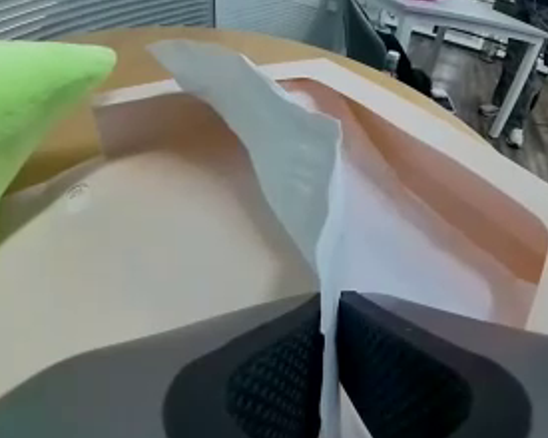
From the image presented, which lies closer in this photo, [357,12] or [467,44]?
[357,12]

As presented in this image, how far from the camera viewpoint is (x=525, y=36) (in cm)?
106.0

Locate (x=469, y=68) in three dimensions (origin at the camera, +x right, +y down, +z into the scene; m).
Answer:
(2.109, -1.588, 2.549)

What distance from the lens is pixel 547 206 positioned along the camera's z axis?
149mm

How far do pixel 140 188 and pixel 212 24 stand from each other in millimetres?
1061

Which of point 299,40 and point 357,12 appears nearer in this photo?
point 357,12

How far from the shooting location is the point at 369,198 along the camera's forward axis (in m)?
0.224

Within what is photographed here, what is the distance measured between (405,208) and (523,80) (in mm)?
1973

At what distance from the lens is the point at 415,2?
105.0 centimetres

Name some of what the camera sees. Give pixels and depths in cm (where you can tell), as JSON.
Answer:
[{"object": "sheet", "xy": [285, 140]}, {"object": "envelope", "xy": [533, 239], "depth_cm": 14.9}]

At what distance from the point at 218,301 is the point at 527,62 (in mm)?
2064

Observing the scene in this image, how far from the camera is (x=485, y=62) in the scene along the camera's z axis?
275.0cm

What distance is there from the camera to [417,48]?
2748 millimetres

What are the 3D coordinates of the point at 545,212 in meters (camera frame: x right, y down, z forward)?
(0.168, 0.004, 0.145)

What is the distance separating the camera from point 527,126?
70.76 inches

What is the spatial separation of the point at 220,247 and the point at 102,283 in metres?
0.079

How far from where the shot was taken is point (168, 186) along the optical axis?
242 millimetres

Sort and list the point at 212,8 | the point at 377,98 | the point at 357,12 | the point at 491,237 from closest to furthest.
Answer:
the point at 491,237 < the point at 377,98 < the point at 357,12 < the point at 212,8
